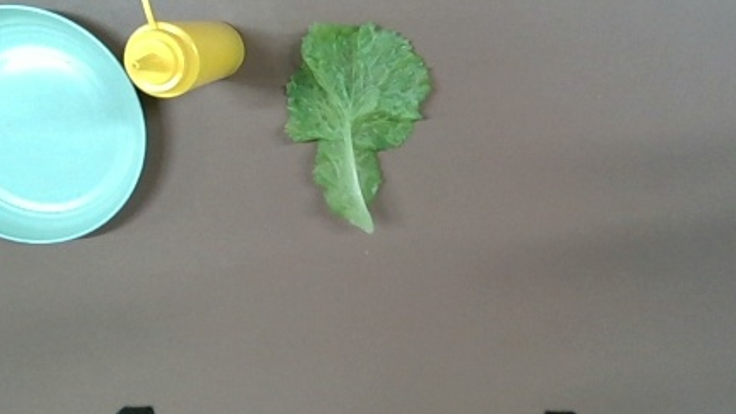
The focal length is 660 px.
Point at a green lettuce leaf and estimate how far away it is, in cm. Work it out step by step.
Pixel: (358, 89)
Edge pixels: (317, 183), (384, 29)
Size in pixels = √((384 − 317)² + (183 − 29)²) = 168 px
True size ≈ 14.0 cm
Distance = focal length × true size ÷ size in pixels = 660 × 14.0 ÷ 168 = 55.0 cm
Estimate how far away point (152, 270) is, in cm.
59.7
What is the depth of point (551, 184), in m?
0.580
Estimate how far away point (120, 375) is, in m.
0.621
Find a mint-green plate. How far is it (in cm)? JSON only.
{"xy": [23, 111], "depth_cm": 55.6}
